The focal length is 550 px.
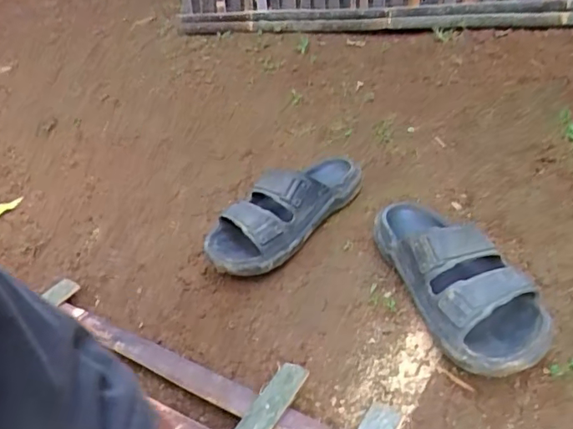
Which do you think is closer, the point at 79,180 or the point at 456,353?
the point at 456,353

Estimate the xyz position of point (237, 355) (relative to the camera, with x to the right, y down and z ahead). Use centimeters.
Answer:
(-5.3, 15.5, 59.7)

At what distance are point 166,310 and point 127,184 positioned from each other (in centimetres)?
39.2

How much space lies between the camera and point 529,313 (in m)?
0.548

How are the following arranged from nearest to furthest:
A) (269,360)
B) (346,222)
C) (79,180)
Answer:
(269,360) < (346,222) < (79,180)

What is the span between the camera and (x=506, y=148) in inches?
34.32

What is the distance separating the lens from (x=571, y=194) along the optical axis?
2.479 feet

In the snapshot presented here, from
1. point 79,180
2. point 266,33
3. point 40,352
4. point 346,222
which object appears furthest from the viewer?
point 266,33

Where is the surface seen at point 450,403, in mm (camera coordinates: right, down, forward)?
(155, 178, 514)

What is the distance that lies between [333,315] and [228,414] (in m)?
0.168

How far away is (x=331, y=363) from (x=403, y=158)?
43.9cm

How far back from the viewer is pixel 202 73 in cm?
136.4

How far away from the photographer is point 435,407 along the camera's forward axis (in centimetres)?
51.2

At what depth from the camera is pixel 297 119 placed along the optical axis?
41.44 inches

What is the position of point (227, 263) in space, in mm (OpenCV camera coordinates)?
(-72, 59, 664)

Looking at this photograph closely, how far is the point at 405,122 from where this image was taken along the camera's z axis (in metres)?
0.997

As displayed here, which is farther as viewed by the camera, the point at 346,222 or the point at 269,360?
the point at 346,222

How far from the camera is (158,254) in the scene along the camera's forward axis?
0.775 meters

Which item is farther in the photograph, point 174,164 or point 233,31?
point 233,31

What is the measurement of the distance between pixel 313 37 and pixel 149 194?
805mm

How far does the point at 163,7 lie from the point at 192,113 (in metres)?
1.548

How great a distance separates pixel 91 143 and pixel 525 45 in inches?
38.14

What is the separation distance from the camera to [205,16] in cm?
170.9
